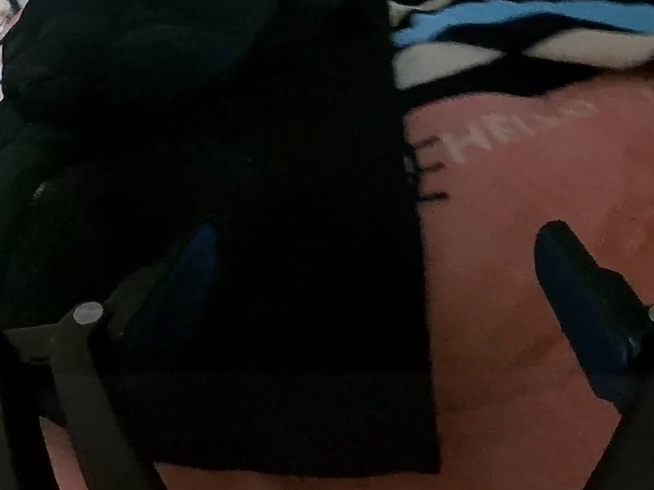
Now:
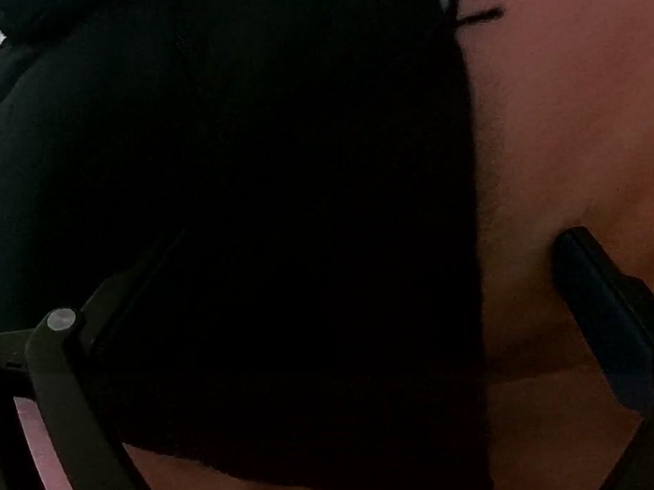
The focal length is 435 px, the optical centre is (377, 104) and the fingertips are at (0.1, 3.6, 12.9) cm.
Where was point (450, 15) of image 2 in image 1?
[414, 191]
